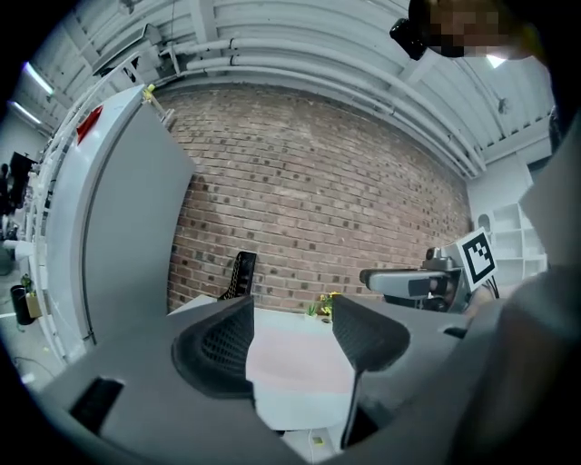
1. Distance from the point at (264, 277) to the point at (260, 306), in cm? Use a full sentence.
Between the point at (260, 306) and the point at (264, 277), the distance is 17.6 cm.
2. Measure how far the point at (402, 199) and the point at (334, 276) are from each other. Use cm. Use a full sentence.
A straight line from the point at (402, 199) to the point at (334, 276) would be 85.6 cm long.
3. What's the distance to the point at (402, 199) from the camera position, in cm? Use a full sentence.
Along the camera's viewing axis, the point at (402, 199) is 93.7 cm out.
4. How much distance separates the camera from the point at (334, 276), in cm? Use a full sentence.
The range from the camera to the point at (334, 276) is 79.4 cm.
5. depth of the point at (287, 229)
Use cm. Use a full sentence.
The depth of the point at (287, 229) is 78.4 cm.
